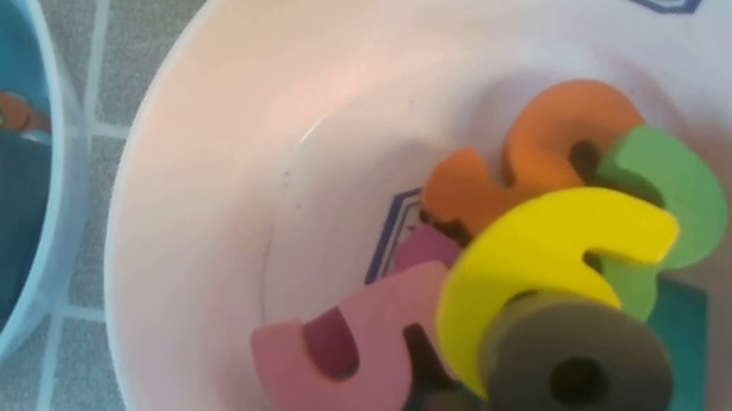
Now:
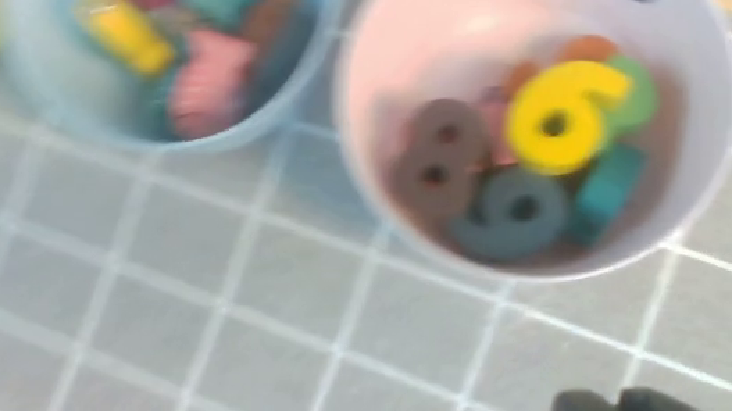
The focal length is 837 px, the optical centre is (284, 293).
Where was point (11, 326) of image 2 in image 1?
out of view
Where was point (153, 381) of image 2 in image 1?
out of view
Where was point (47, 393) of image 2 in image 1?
out of view
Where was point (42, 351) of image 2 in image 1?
out of view
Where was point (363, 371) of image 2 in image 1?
out of view
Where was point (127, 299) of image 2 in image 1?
out of view
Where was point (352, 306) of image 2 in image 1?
out of view
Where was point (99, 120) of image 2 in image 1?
out of view
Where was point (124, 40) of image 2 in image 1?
out of view
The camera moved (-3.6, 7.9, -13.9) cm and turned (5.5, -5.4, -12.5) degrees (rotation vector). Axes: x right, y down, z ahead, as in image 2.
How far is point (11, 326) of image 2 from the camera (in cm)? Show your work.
Same point in image 1: out of view, so can't triangulate
Depth: about 33.3 cm
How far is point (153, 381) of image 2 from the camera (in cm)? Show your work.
Same point in image 1: out of view, so can't triangulate
Depth: about 31.8 cm
